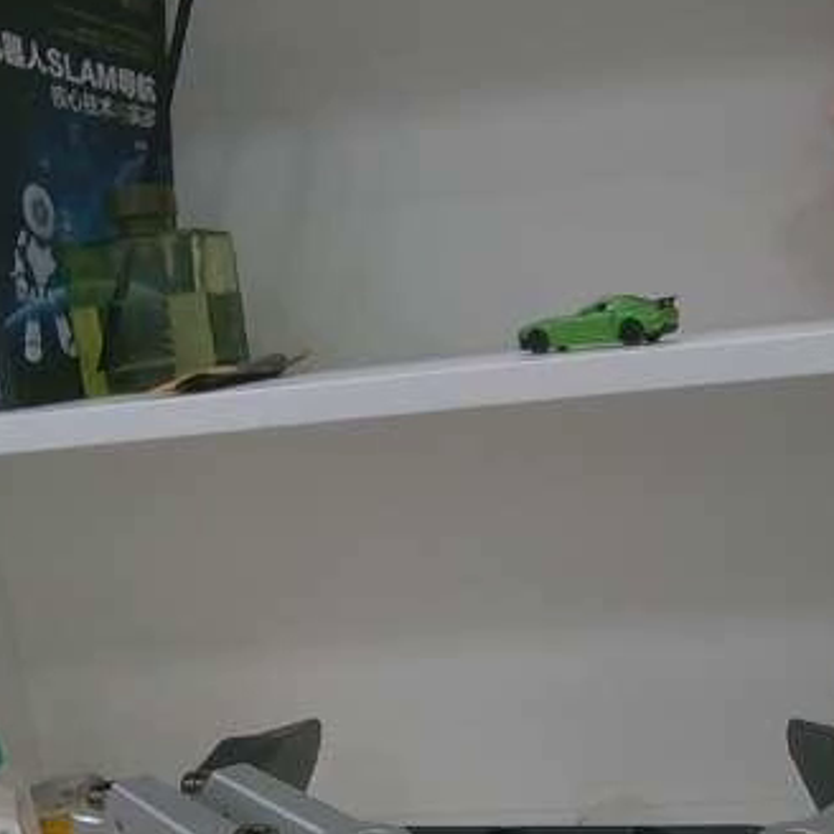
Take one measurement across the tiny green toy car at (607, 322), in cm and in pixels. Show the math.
Real size ≈ 7.8 cm
Opposite edges: (521, 331), (678, 315)
Apparent size = sqrt((678 - 521)^2 + (331 - 315)^2) = 158 px
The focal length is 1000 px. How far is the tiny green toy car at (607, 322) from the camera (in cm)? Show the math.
Depth = focal length * real size / apparent size = 1000 * 7.8 / 158 = 49.4 cm
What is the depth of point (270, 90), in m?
0.670
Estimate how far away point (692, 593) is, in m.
0.706
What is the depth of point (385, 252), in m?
0.683
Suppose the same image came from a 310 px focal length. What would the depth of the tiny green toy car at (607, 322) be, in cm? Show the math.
Depth = focal length * real size / apparent size = 310 * 7.8 / 158 = 15.3 cm
